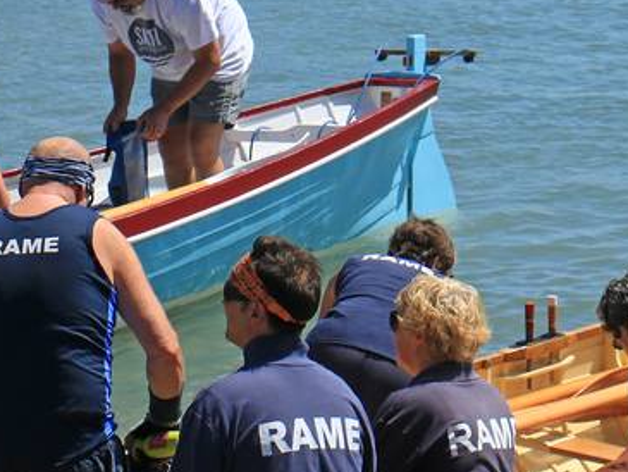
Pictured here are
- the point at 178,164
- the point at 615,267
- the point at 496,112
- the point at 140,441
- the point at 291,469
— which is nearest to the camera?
the point at 291,469

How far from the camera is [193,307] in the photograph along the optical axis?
25804 millimetres

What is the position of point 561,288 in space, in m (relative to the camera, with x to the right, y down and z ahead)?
(1.78, 0.38, 28.59)

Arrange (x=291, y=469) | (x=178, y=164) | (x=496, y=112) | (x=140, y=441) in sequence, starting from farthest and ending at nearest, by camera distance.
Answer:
(x=496, y=112) > (x=178, y=164) > (x=140, y=441) > (x=291, y=469)

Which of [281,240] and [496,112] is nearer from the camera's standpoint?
[281,240]

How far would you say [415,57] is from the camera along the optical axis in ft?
93.0

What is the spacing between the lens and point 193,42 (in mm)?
21937

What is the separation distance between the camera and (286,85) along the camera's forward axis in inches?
1640

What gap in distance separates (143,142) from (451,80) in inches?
707

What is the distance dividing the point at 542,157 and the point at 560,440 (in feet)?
62.4

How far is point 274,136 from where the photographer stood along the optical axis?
27908 millimetres

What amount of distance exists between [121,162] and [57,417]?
1260 cm

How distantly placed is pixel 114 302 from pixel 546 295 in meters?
16.7

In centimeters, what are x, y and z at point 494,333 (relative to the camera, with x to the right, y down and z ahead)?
(119, 64, 2615)

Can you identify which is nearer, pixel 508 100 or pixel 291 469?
pixel 291 469

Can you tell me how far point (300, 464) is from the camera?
1034cm

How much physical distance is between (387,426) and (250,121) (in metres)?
17.2

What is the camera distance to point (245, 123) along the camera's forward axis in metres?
28.3

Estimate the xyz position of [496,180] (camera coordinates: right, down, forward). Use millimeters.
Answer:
(1595, -490, 34755)

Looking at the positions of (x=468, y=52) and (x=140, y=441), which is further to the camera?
(x=468, y=52)

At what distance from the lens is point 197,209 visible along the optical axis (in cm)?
2425

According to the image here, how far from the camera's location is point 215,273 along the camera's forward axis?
83.7 feet

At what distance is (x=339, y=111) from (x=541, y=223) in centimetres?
381
